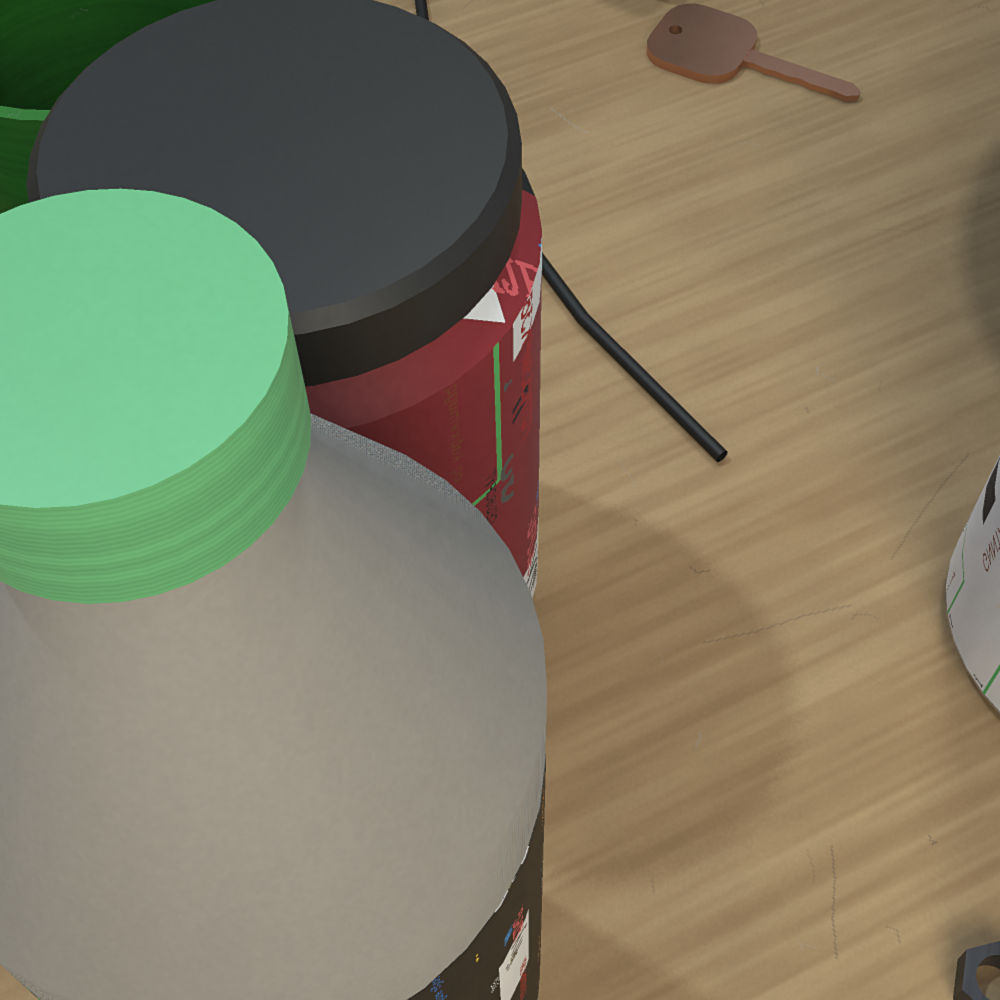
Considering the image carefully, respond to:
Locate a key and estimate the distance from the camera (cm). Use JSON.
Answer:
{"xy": [726, 50], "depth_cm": 39.5}

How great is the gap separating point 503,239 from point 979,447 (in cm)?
16.5

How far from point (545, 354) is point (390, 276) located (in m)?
0.154

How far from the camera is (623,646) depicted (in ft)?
0.964

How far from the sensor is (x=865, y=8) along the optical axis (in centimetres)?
40.8

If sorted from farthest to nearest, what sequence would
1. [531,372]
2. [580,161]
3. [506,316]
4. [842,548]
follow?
[580,161] > [842,548] > [531,372] > [506,316]

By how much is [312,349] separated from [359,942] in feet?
0.277

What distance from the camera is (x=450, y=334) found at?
0.659 ft

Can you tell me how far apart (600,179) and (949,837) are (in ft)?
0.627

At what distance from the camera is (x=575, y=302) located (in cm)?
34.2

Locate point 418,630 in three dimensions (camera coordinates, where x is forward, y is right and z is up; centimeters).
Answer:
(12.8, -0.7, -1.2)

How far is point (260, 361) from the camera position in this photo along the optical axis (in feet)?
0.327

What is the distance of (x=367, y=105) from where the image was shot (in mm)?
205

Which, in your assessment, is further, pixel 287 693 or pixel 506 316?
pixel 506 316

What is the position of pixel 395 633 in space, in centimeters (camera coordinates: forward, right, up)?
(12.6, -0.9, -1.2)

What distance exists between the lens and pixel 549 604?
11.79 inches

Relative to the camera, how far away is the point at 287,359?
10.1 cm

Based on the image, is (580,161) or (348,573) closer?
(348,573)
